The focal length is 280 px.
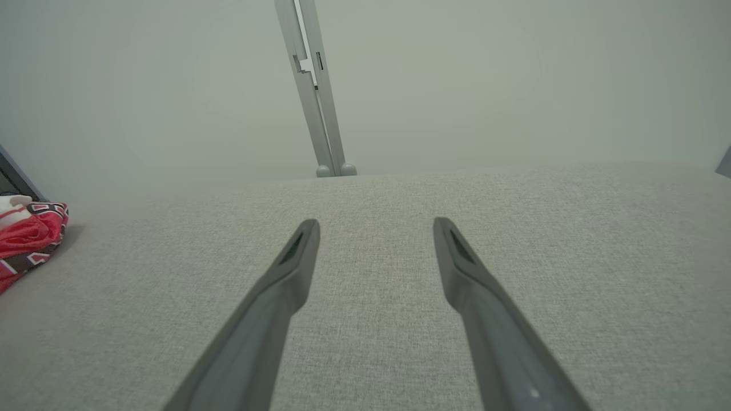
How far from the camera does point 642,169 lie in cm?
32.1

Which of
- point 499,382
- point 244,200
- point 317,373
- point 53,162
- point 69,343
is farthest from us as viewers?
point 53,162

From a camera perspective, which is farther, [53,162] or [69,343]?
[53,162]

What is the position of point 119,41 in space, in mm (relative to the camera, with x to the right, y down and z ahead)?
(-556, -370, 607)

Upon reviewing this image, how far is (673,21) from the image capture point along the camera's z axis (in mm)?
477

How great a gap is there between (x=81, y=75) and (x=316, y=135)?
0.597m

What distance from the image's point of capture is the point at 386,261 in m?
0.241

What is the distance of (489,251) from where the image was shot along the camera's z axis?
236 mm

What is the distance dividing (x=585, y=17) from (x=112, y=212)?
0.857 meters

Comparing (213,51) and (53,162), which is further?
(53,162)

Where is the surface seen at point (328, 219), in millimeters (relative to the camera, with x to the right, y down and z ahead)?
(-40, 16, 303)

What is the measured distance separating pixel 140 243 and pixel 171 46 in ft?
1.702

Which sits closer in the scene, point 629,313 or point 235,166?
point 629,313

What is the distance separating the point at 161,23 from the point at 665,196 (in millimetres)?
885

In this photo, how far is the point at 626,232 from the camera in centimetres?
23.5

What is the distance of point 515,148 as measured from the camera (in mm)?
647

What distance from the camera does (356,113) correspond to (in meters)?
0.649

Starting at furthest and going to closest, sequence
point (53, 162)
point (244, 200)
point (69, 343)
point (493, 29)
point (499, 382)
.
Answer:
point (53, 162)
point (493, 29)
point (244, 200)
point (69, 343)
point (499, 382)

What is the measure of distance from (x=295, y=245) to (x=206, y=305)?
18.2cm

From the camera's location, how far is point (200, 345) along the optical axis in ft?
0.650

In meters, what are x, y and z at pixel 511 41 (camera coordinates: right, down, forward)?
(0.280, -0.313, 0.530)

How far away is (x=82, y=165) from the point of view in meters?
0.805

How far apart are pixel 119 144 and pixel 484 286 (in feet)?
3.292
